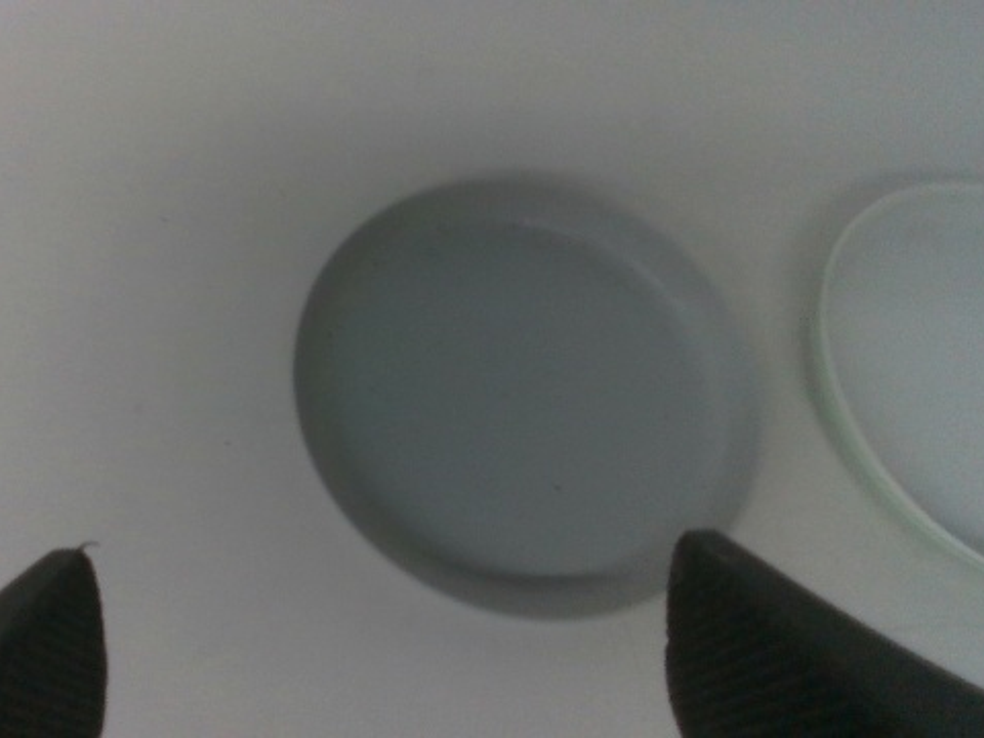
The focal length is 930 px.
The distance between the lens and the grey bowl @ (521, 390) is 15 inches.
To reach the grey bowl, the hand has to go right.
